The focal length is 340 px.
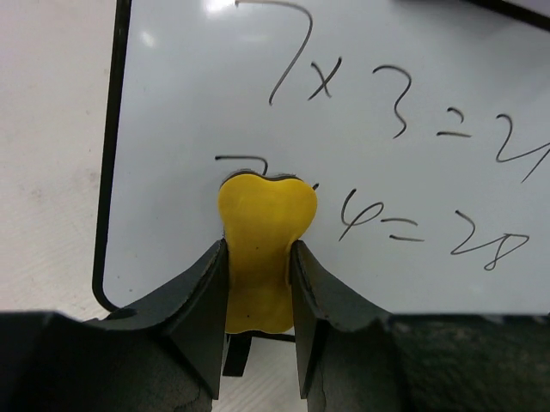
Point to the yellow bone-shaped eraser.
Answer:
(265,219)

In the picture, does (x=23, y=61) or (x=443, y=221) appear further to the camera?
(x=23, y=61)

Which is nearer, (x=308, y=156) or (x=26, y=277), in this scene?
(x=308, y=156)

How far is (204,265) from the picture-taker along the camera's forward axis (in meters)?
0.110

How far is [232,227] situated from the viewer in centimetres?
13.5

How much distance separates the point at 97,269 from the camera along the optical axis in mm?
184

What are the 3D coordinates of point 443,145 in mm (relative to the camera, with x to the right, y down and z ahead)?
(92, -35, 181)

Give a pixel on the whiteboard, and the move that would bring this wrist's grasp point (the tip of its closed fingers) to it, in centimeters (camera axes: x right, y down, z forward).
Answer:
[412,112], offset (7.7, -6.7, 2.3)

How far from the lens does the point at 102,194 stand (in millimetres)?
171

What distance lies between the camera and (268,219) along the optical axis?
0.136 meters

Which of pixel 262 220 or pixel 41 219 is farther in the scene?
pixel 41 219

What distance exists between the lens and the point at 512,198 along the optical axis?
0.196m

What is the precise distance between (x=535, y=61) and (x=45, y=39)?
0.329 meters

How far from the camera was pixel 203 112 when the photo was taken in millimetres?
162

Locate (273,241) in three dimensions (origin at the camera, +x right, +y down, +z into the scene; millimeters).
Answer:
(0, 13, 138)

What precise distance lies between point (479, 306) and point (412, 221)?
83 mm

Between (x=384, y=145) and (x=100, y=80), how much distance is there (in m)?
0.222

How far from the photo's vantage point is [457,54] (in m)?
0.165
